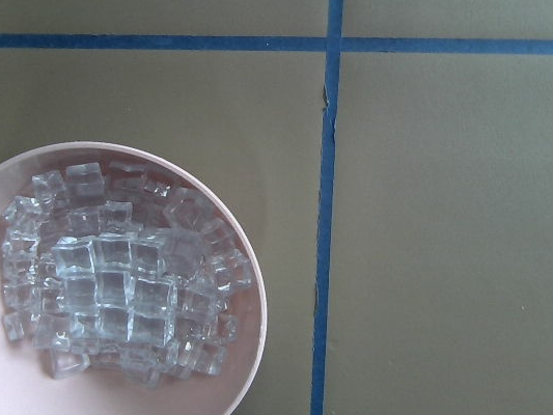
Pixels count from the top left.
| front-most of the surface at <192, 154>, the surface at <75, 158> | the surface at <75, 158> |
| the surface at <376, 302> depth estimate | 38.1 cm |
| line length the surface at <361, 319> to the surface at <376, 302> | 1.8 cm |
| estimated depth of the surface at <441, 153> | 35.9 cm |
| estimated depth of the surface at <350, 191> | 36.4 cm |
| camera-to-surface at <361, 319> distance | 38.4 cm |
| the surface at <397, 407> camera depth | 39.8 cm |
